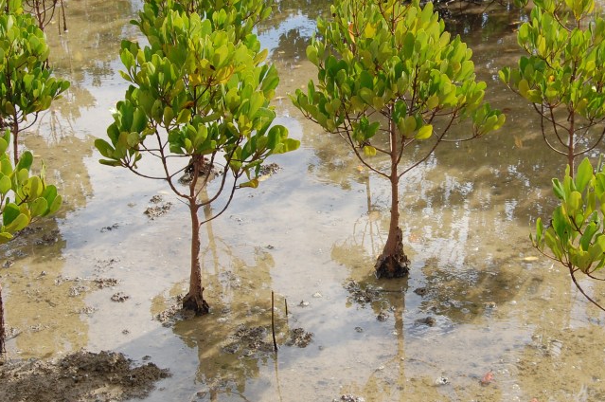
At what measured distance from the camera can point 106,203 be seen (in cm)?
778

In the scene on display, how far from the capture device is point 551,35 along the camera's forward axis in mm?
6090

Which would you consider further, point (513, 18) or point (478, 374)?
point (513, 18)

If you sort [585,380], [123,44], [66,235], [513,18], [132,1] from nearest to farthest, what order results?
[585,380] < [123,44] < [66,235] < [513,18] < [132,1]

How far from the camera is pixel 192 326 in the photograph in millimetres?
5995

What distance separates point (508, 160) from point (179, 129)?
11.9 ft

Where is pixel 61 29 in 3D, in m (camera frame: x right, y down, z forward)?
(-3.37, -2.39, 12.75)

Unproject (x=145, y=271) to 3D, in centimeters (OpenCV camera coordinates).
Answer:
(-116, 52, 669)

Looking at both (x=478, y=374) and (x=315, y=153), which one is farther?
(x=315, y=153)

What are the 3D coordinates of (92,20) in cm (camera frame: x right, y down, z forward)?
(-304, -261, 1318)

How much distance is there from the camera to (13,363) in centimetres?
567

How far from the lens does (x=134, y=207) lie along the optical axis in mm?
7655

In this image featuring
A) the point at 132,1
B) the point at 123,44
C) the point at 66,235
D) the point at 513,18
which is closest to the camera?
the point at 123,44

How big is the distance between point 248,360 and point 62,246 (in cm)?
226

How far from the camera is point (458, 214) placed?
7.17 m

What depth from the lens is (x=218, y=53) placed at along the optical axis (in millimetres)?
5461

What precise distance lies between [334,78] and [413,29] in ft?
2.39

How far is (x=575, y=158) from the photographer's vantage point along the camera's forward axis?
783 centimetres

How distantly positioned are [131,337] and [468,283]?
2.32m

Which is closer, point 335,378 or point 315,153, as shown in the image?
point 335,378

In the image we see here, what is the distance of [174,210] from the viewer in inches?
298

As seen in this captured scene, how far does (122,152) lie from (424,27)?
7.17 feet

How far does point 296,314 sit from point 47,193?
5.94 feet
